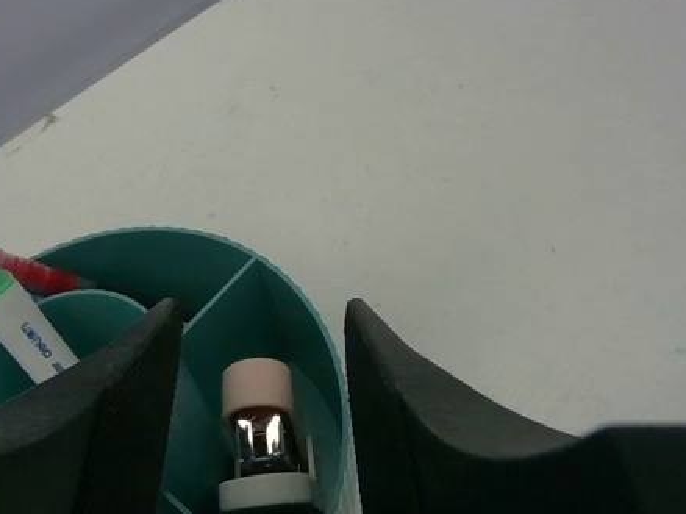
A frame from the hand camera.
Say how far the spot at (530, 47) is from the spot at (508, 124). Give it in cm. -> Approximately 7.7 cm.
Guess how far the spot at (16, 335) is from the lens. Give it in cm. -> Looks like 15.6 cm.
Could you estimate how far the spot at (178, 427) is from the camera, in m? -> Close to 0.162 m.
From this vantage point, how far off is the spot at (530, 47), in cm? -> That's 40.9 cm.
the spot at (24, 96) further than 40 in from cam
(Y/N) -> N
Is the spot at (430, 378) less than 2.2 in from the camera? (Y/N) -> N
